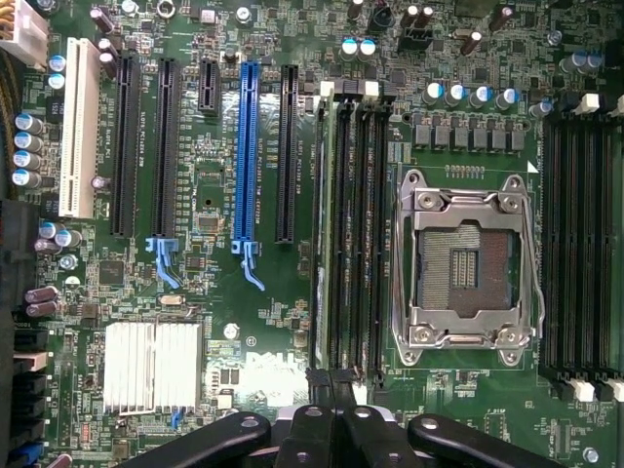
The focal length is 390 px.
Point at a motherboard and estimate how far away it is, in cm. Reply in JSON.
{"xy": [263, 192], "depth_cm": 20.0}
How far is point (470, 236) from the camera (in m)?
0.203
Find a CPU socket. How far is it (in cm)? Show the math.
Position in the image: (466, 292)
Edge pixels: (467, 348), (468, 190)
Span in the image = √((468 − 467)² + (348 − 190)²) = 158 px
True span ≈ 8.3 cm
Distance = focal length × true span / span in the image = 390 × 8.3 / 158 = 20.5 cm
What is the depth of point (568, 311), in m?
0.205
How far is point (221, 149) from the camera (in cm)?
20.0
